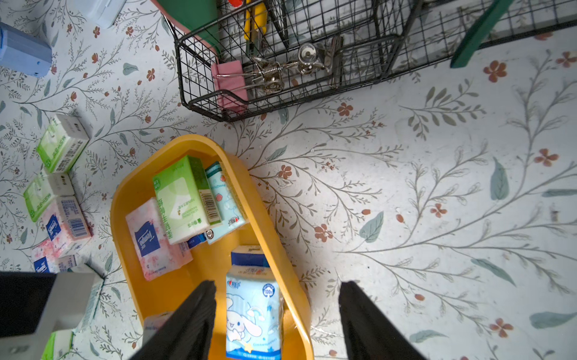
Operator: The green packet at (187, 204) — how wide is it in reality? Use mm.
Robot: About 57 millimeters.
